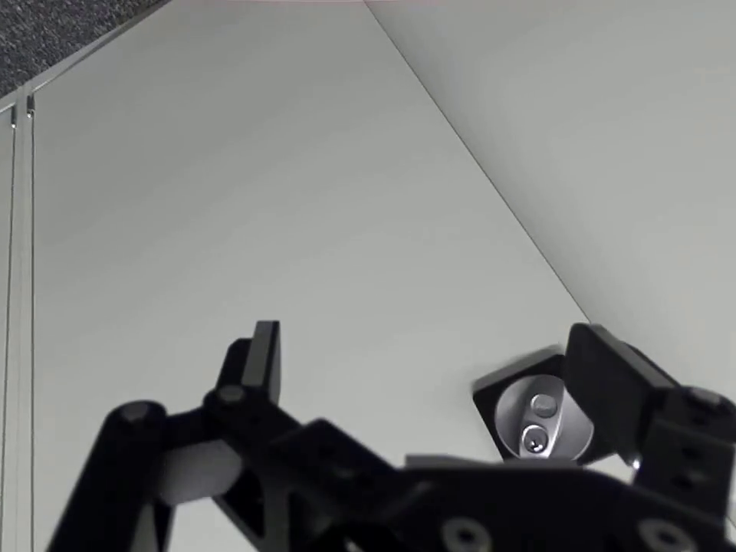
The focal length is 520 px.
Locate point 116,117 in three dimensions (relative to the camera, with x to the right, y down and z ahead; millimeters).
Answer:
(-436, -275, 871)

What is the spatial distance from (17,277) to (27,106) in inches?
16.87

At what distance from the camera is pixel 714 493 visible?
0.088m

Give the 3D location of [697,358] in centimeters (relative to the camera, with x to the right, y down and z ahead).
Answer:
(27.2, 6.8, 46.6)

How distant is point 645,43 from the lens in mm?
607

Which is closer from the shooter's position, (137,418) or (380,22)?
(137,418)

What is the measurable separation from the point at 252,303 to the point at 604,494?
549 millimetres

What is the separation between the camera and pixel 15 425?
0.634 m

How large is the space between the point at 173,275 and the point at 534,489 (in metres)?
0.644

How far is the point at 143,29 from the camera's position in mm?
975

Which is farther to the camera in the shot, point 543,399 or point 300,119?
point 300,119

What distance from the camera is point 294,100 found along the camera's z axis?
0.741 meters

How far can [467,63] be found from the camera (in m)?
0.679

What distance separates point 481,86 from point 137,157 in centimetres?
52.5

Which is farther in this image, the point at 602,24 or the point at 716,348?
the point at 602,24

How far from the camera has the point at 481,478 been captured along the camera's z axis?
87 mm

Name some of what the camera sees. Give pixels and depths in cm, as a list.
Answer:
- round metal turn handle (510, 417): 45.9 cm
- cabinet door (333, 215): 62.5 cm

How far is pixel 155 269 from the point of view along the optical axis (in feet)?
2.235
